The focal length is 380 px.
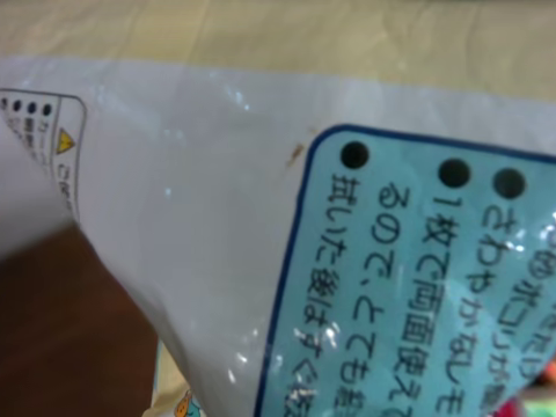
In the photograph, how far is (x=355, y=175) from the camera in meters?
0.061

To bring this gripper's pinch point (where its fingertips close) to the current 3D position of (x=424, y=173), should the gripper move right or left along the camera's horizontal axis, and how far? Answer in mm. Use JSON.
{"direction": "right", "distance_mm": 18}

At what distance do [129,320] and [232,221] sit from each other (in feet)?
1.520

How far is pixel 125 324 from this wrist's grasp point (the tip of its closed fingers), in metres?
0.439

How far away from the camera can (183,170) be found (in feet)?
0.246

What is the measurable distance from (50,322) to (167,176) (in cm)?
52.7

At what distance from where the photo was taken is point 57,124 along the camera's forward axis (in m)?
0.087

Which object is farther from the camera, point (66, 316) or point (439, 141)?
point (66, 316)

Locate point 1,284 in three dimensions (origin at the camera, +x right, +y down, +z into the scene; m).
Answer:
(-0.383, 0.105, 0.545)

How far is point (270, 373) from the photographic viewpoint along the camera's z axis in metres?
0.063

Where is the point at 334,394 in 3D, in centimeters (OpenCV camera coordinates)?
(0.9, 3.0, 6.0)

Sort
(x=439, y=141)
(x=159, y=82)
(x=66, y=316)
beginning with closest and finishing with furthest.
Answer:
1. (x=439, y=141)
2. (x=159, y=82)
3. (x=66, y=316)

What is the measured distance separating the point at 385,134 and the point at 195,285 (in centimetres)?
4.4

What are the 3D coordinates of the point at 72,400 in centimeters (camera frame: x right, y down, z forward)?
(-23.9, 22.3, 45.1)

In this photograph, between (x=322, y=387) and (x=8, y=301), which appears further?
(x=8, y=301)

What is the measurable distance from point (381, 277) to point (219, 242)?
0.098 ft

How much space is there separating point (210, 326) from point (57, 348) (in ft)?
1.683

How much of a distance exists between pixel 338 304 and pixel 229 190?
0.028 metres

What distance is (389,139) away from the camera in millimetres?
61

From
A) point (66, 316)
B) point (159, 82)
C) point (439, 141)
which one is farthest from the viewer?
point (66, 316)

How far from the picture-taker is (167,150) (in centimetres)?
7.7

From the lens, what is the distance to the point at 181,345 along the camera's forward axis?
0.238ft

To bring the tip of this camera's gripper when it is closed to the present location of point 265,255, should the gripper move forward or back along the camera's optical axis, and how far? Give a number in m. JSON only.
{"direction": "back", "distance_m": 0.029}

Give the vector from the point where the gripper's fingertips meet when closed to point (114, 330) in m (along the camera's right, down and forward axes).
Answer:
(-0.207, 0.117, 0.381)

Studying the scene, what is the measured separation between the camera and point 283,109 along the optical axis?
0.068 meters

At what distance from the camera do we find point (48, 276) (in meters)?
0.532
